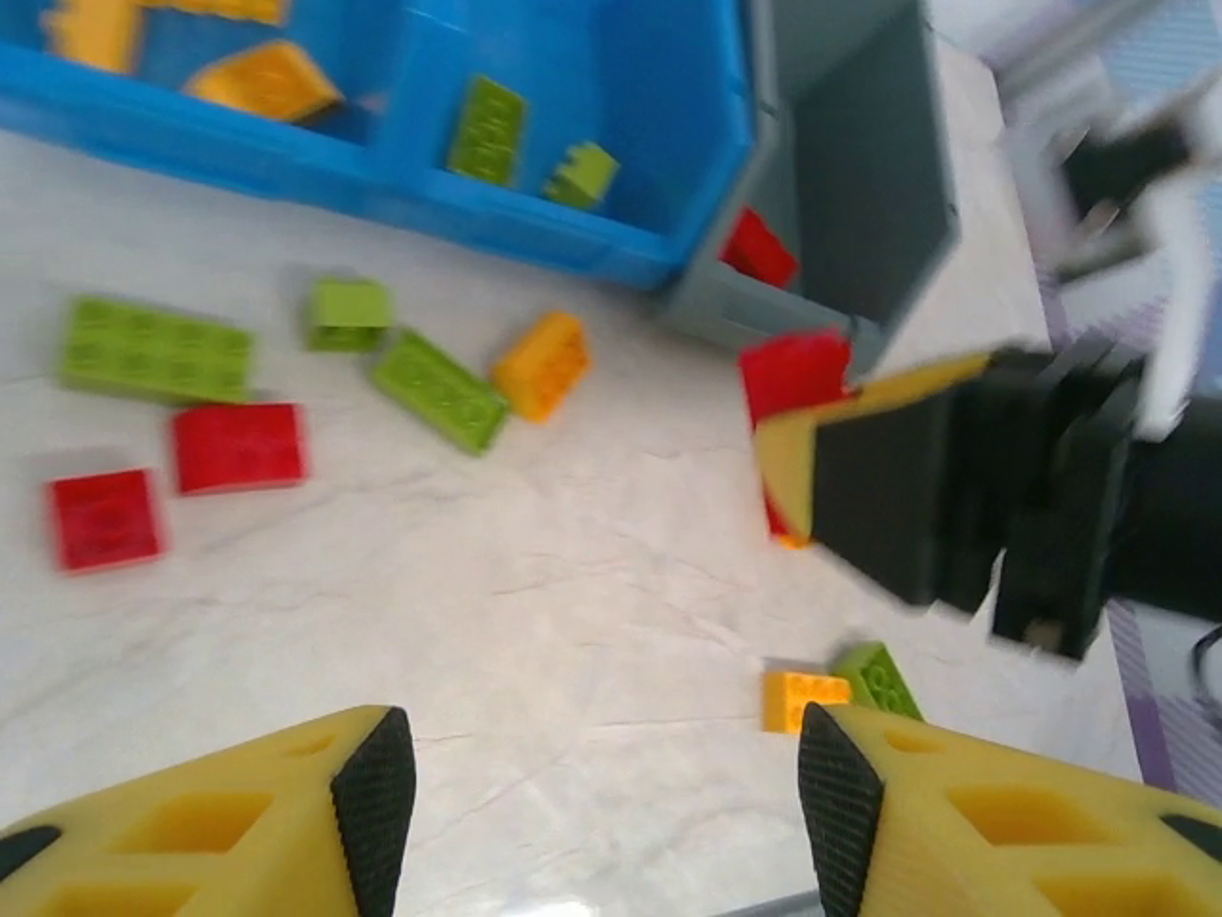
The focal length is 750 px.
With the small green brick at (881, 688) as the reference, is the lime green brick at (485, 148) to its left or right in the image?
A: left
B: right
A
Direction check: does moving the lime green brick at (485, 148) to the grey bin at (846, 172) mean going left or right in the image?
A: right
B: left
A
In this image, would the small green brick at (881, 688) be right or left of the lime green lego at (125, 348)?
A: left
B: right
B
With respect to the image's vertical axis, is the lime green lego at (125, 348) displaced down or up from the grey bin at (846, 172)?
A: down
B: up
A
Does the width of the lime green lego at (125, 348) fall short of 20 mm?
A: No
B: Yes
A
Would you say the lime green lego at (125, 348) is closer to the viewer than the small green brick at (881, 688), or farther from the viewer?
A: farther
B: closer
B
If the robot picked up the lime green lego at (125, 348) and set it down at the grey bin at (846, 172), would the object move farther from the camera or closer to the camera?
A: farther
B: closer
A
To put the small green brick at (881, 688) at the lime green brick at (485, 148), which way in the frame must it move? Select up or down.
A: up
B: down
A
